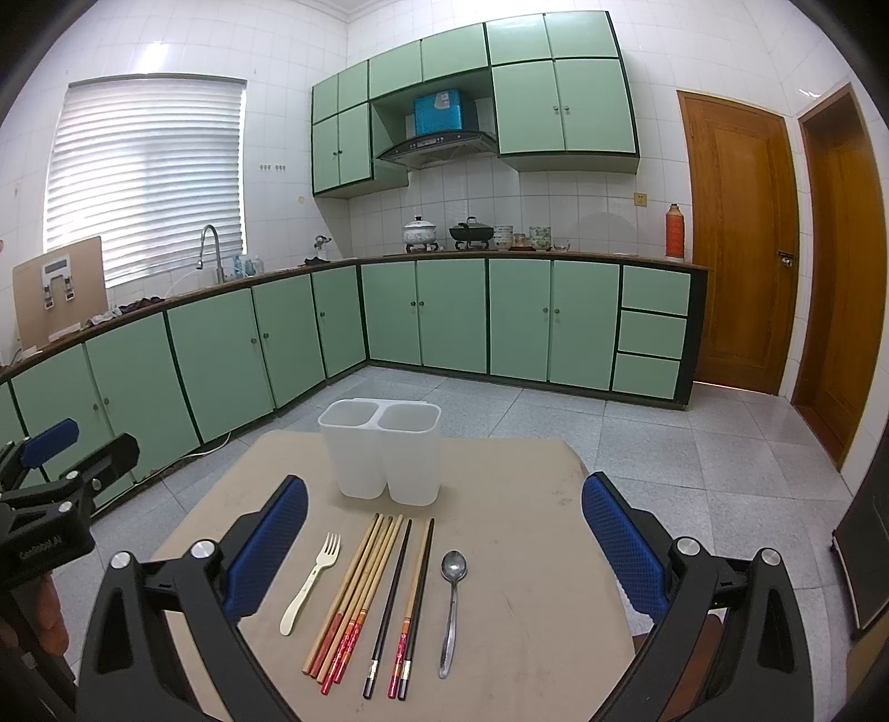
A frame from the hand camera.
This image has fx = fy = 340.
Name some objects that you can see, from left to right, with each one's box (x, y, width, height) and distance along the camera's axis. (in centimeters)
white fork: [279, 533, 62, 102], 34.7 cm
black range hood: [377, 129, 121, 40], 178.7 cm
white cooking pot: [403, 215, 33, 29], 217.0 cm
metal spoon: [438, 550, 29, 129], 33.3 cm
orange thermos bottle: [666, 203, 19, 55], 147.7 cm

